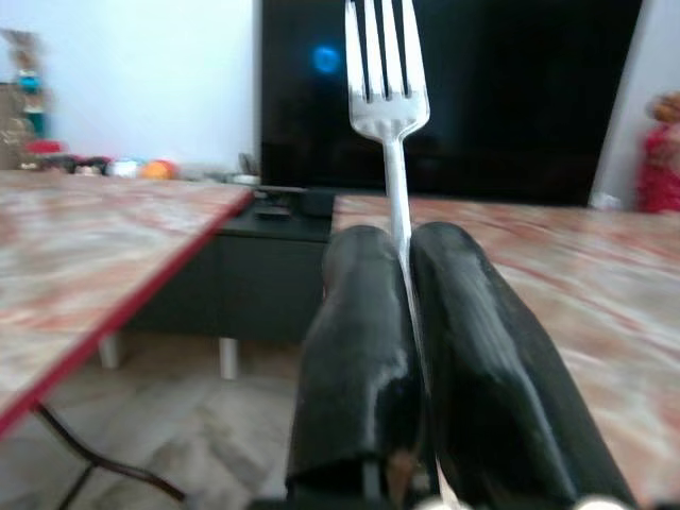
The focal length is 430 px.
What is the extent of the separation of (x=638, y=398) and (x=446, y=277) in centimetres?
33.3

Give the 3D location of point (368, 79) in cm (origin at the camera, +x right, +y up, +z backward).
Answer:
(0.9, 5.1, -12.5)

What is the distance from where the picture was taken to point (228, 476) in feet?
3.475

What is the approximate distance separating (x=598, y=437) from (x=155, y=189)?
893mm

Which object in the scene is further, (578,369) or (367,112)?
(578,369)

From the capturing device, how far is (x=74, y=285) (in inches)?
16.37

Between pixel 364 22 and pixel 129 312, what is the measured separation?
36.2 cm

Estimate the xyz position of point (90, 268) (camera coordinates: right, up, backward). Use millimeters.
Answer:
(-264, -17, -454)

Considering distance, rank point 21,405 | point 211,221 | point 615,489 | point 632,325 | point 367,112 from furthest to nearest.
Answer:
point 211,221
point 632,325
point 21,405
point 367,112
point 615,489

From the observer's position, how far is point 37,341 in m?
0.323

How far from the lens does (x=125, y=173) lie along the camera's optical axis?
4.494 feet

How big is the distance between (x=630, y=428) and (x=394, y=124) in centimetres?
28.9

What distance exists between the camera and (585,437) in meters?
0.064

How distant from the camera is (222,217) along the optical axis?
27.43 inches

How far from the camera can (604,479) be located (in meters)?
0.060

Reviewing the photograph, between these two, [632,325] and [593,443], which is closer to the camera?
[593,443]

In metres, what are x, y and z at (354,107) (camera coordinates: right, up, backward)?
(0.005, 0.041, -0.122)

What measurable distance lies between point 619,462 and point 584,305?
0.239m

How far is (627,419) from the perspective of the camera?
0.293 m

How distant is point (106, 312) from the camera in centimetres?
37.0

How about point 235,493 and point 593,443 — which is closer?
point 593,443

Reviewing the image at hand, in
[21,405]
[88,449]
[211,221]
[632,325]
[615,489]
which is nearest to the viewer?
[615,489]

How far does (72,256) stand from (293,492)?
0.514m
